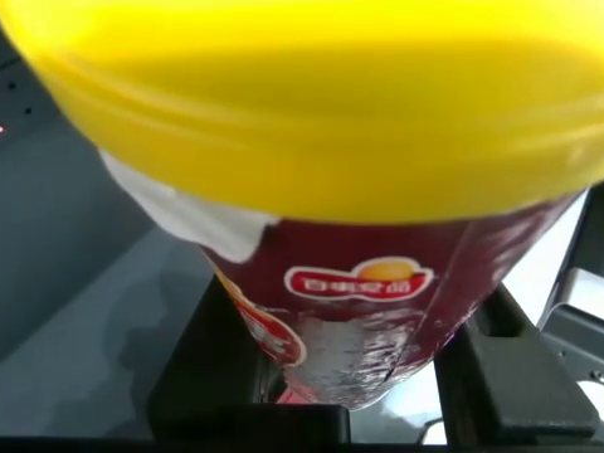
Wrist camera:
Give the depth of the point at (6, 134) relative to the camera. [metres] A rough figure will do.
0.33
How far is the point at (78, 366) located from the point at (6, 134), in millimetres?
203
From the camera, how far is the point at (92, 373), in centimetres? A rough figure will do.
24
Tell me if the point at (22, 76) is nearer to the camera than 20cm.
no
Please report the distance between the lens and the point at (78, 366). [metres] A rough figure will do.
0.24
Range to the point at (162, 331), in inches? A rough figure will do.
10
